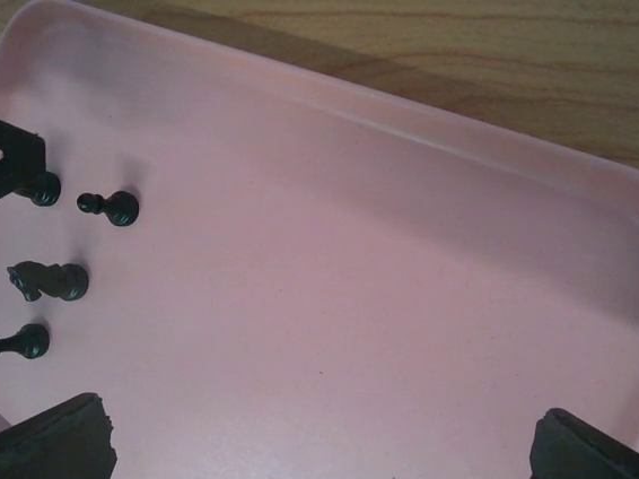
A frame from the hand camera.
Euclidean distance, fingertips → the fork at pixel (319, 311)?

I don't see any fork in this image.

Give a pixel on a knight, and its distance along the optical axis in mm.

(50, 279), 194 mm

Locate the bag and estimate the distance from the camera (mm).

I don't see any bag in this image.

